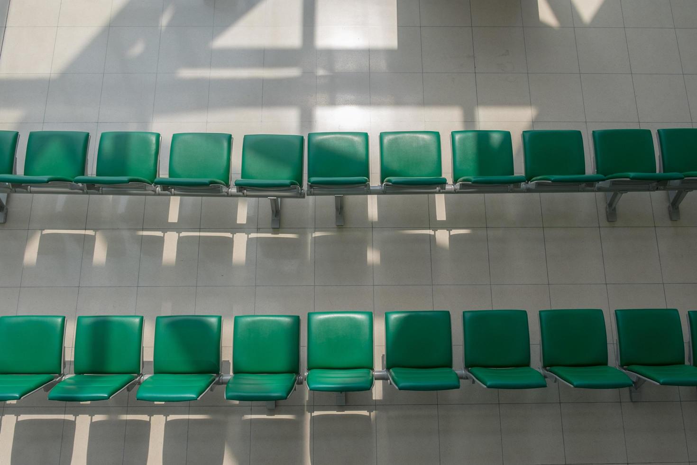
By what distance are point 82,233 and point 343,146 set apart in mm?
2552

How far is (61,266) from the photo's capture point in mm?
4297

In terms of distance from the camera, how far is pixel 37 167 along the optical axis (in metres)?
4.30

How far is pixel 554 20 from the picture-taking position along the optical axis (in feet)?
16.7

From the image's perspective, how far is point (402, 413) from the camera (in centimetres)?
396

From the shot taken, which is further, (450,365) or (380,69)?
(380,69)

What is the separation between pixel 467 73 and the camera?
16.0ft

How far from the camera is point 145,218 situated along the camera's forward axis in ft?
14.5

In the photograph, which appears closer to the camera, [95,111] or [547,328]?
[547,328]

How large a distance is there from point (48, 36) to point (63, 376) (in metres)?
3.57

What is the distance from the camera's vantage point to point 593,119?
188 inches

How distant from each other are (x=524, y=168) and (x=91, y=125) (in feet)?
14.1

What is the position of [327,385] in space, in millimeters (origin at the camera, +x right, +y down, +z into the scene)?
(-146, 1082, 3328)

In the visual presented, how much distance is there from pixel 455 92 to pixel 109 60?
362 cm

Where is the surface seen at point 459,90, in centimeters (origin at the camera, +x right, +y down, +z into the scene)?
(114, -146, 483)

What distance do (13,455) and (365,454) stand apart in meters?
2.90

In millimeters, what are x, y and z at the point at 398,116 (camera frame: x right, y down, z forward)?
(506, -1169, 4746)

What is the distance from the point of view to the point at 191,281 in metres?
4.26

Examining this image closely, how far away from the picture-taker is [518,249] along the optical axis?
4375 millimetres

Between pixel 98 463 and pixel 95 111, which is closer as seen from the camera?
pixel 98 463

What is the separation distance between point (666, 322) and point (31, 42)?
667 cm
